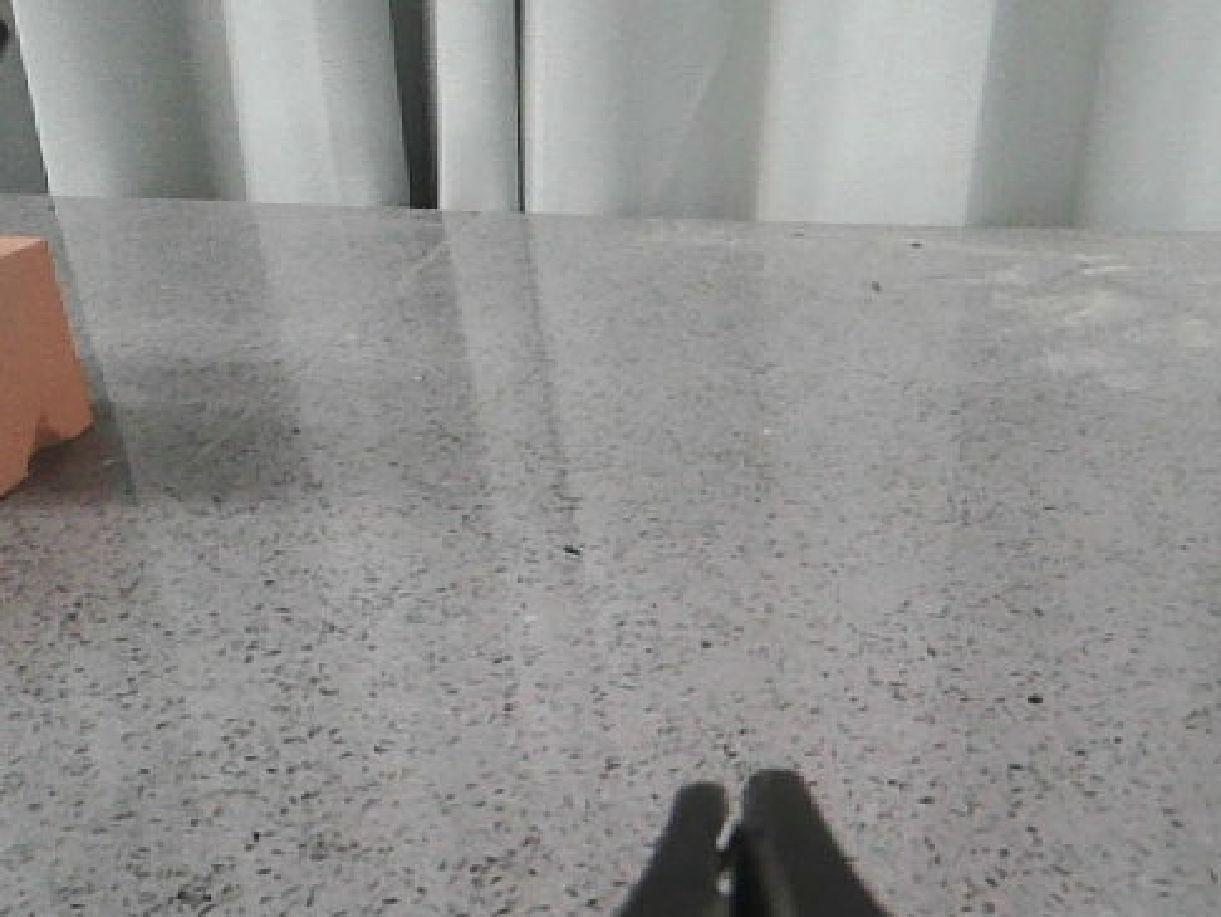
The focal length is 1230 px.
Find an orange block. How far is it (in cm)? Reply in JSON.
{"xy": [16, 398], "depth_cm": 35.3}
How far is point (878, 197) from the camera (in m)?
0.635
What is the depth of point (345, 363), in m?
0.451
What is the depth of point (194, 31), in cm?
64.3
